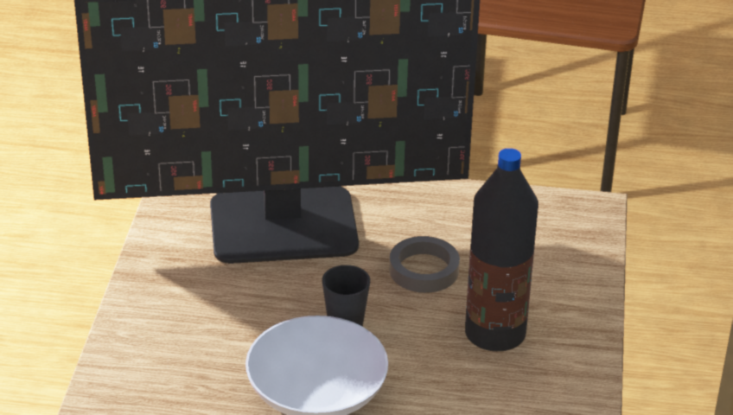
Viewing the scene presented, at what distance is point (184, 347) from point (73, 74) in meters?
2.34

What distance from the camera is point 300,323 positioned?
2.44 m

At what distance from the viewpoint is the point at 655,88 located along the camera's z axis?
4.66m

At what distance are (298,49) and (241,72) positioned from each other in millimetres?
89

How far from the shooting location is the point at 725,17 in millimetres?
4958

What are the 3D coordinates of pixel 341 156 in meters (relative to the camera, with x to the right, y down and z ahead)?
(-0.037, -0.076, 2.609)

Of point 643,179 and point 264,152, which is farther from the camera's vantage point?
point 643,179

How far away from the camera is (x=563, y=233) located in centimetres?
267.9

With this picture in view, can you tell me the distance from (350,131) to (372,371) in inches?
15.20

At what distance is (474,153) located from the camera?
441.6cm

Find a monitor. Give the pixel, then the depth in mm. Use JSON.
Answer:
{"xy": [276, 109], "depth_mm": 2543}

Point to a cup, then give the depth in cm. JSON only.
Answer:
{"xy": [346, 292], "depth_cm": 248.8}

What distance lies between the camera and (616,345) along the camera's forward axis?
8.129ft

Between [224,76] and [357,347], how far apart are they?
0.43 meters

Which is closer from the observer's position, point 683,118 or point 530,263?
point 530,263

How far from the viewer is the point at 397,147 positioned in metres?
2.61

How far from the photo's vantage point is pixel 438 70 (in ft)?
8.31

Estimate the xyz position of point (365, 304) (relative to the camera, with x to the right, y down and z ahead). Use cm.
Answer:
(-0.2, 13.7, 245.0)

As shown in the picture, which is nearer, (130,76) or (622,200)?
(130,76)
